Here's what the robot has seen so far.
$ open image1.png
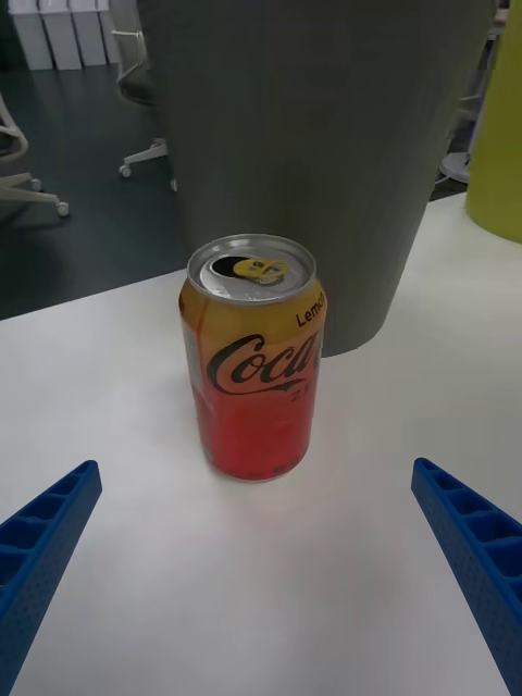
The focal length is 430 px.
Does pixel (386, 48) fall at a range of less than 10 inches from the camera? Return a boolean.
true
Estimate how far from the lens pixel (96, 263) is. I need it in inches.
roughly 69.9 inches
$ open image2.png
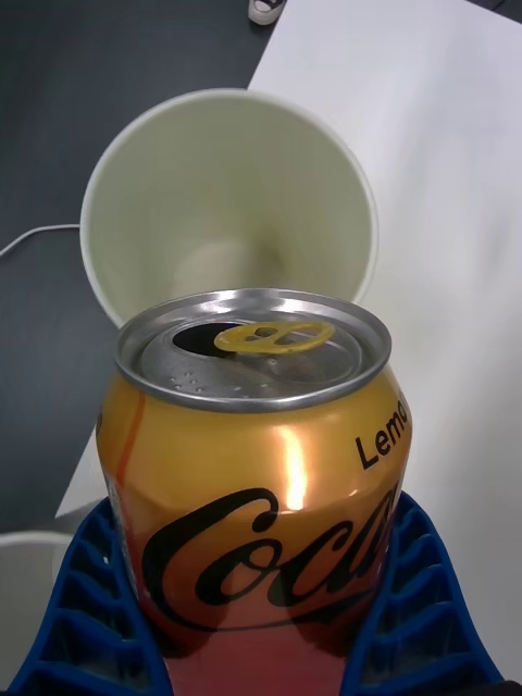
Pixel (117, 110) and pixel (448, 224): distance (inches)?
roughly 49.0 inches
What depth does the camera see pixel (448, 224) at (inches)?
roughly 22.4 inches
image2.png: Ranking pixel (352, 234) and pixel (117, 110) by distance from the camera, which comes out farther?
pixel (117, 110)
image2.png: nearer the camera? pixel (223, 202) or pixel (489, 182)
pixel (223, 202)
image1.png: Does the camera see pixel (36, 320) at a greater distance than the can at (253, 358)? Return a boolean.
true
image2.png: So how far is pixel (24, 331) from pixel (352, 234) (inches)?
roughly 47.7 inches
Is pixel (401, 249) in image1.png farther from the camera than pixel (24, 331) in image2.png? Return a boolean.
false
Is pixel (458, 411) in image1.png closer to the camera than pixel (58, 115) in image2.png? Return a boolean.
true
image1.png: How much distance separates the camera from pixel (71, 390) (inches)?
roughly 11.6 inches
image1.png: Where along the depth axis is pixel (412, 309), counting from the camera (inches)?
roughly 14.3 inches
